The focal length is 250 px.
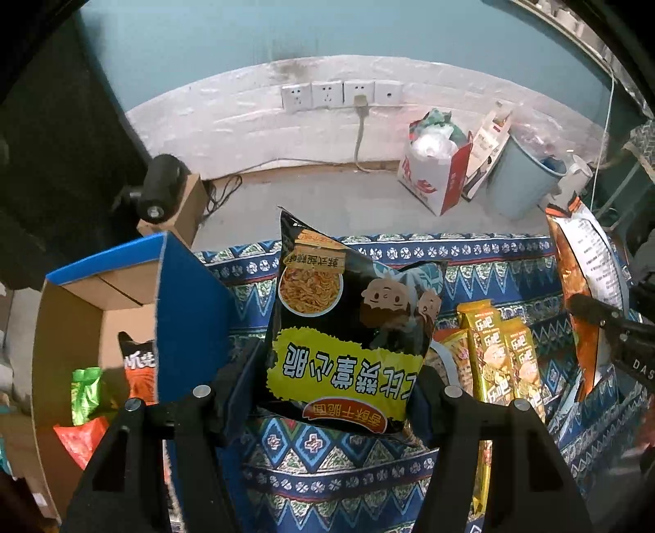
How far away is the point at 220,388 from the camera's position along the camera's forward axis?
0.073 metres

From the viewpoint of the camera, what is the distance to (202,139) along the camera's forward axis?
0.643m

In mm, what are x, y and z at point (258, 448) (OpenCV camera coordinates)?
(-59, 149, 176)

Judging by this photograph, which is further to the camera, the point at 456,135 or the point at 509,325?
the point at 456,135

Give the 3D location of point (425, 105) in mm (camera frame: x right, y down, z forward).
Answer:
(293, -503, 572)

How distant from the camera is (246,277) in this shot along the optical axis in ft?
0.799

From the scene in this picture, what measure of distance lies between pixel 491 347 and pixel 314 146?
744 mm

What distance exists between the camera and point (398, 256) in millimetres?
236

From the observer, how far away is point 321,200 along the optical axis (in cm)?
77.0

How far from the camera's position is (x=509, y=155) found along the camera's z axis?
0.548 meters

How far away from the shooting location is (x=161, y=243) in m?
0.150

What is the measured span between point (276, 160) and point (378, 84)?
1.348 feet

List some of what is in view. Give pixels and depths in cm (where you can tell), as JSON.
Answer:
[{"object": "patterned cloth", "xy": [491, 254], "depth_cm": 23.5}, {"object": "cardboard box", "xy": [192, 303], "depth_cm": 16.5}, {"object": "green packet", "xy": [86, 389]}, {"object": "orange packet", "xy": [138, 360], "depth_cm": 14.9}, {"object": "black noodle-snack bag", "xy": [347, 328], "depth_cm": 8.7}]

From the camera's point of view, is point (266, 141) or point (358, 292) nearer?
point (358, 292)

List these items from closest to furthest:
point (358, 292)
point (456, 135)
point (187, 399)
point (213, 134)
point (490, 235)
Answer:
1. point (187, 399)
2. point (358, 292)
3. point (490, 235)
4. point (456, 135)
5. point (213, 134)

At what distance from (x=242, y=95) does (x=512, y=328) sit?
76.8 cm

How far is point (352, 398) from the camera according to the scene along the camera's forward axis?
8.3cm

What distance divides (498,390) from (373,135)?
0.751 metres
